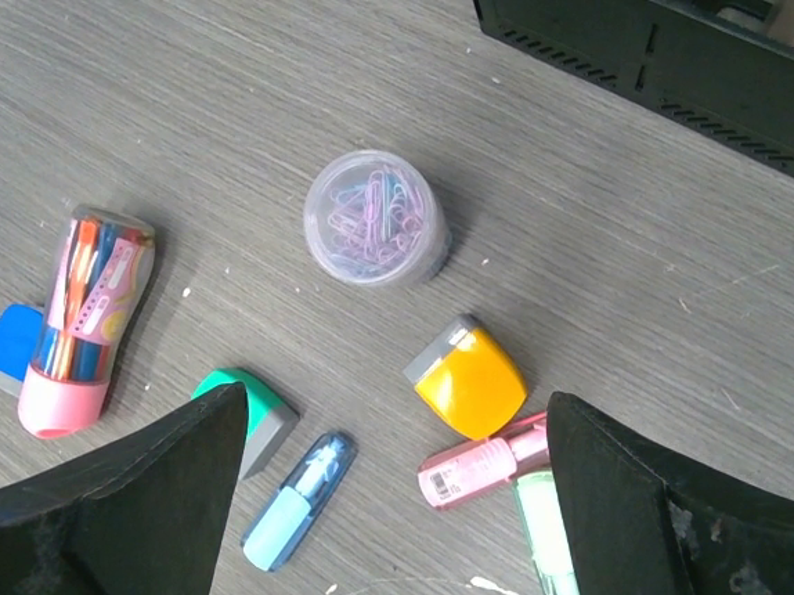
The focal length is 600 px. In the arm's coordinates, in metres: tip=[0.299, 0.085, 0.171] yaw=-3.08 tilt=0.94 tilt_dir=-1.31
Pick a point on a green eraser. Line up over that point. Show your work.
Green eraser: at (273, 418)
Where the gripper would land: (471, 378)
Gap right in the picture ≈ -0.104 m
Gap up in the picture ≈ -0.023 m
Picture right, in the arm's axes = (cos(yaw), sin(yaw)) = (cos(-3.08), sin(-3.08)) = (-0.998, -0.062)
Picture up, in the arm's axes = (-sin(yaw), cos(yaw)) = (0.062, -0.998)
Move = gap right × picture right + gap up × picture up = -0.104 × (-0.998, -0.062) + (-0.023) × (0.062, -0.998) = (0.102, 0.029) m
New position = tip + move = (0.299, 0.085) + (0.102, 0.029) = (0.401, 0.114) m
Length of the move = √(0.102² + 0.029²) = 0.106 m
Lined up before moving (within 0.02 m)? 0.106 ≥ 0.02, so no
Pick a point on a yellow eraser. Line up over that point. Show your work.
Yellow eraser: at (464, 377)
Where the gripper would land: (471, 378)
Gap right in the picture ≈ -0.003 m
Gap up in the picture ≈ 0.001 m
Picture right, in the arm's axes = (cos(yaw), sin(yaw)) = (cos(-3.08), sin(-3.08)) = (-0.998, -0.062)
Picture up, in the arm's axes = (-sin(yaw), cos(yaw)) = (0.062, -0.998)
Move = gap right × picture right + gap up × picture up = -0.003 × (-0.998, -0.062) + 0.001 × (0.062, -0.998) = (0.003, -0.001) m
New position = tip + move = (0.299, 0.085) + (0.003, -0.001) = (0.302, 0.084) m
Length of the move = √(0.003² + (-0.001)²) = 0.003 m
Lined up before moving (within 0.02 m)? 0.003 < 0.02, so yes
